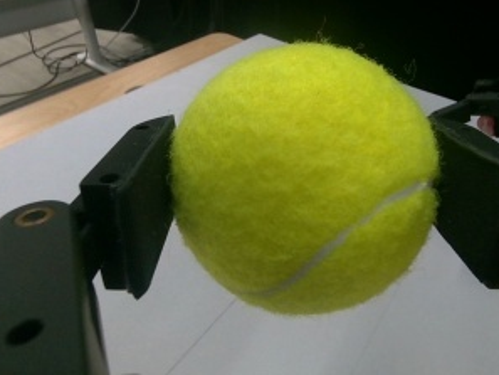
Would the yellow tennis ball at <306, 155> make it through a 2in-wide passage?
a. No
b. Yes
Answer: a
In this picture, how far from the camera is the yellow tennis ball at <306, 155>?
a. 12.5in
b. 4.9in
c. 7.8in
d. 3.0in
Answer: d
